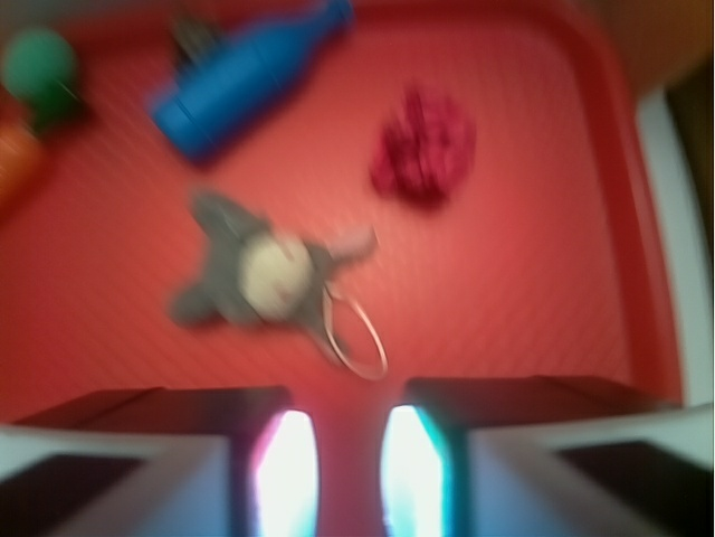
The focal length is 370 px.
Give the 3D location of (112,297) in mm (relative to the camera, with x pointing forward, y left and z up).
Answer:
(175, 110, -11)

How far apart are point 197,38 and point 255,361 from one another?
6.09 inches

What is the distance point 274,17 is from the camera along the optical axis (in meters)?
0.184

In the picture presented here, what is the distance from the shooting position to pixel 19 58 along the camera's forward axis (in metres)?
0.161

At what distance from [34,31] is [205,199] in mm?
138

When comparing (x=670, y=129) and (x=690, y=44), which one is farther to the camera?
(x=670, y=129)

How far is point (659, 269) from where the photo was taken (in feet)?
0.520

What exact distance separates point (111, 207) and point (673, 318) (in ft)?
0.899

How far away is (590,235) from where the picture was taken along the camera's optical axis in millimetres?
176

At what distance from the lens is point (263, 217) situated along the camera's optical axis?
14.6cm

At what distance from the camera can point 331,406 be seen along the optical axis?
0.554 ft

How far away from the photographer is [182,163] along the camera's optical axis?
0.182 metres

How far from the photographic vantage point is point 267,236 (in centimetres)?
14.4

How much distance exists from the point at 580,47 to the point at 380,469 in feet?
0.770

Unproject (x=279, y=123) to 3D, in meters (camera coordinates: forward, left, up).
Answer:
(0.184, 0.030, 0.076)

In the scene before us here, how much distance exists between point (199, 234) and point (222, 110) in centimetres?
5.9

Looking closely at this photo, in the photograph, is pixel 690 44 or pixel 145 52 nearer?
pixel 690 44

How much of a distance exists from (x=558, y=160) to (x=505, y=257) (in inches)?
2.31

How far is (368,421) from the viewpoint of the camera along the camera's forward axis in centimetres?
16.8

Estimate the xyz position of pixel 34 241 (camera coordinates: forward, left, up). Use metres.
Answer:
(0.178, 0.157, 0.017)
